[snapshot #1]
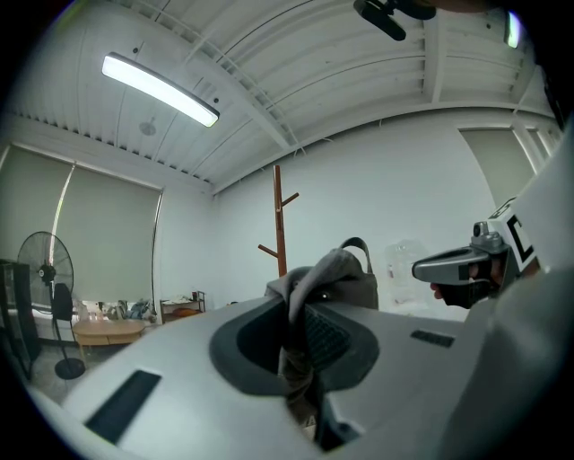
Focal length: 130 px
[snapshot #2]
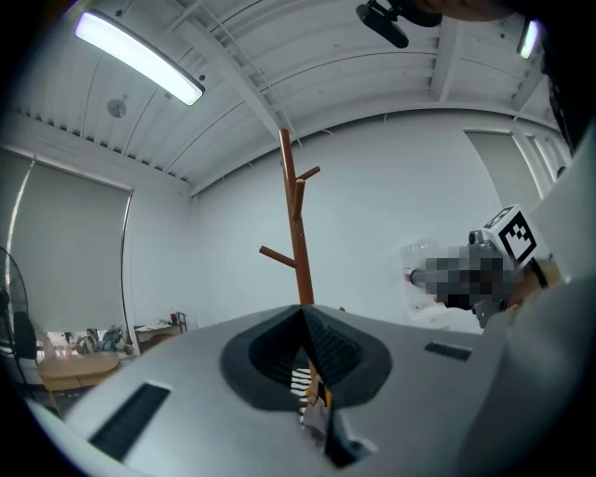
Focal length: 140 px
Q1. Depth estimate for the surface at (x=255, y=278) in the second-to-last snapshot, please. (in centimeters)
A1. 175 centimetres.

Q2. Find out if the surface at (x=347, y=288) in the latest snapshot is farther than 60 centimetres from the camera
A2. Yes

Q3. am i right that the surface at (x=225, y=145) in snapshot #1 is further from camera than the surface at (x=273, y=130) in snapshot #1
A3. Yes

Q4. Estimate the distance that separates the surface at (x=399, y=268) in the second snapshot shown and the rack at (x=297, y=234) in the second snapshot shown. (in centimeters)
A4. Approximately 107 centimetres.

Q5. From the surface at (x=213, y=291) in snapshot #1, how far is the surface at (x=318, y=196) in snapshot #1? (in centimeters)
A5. I get 238 centimetres.

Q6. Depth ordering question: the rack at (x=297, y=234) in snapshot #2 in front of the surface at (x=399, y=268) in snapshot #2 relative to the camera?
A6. Yes

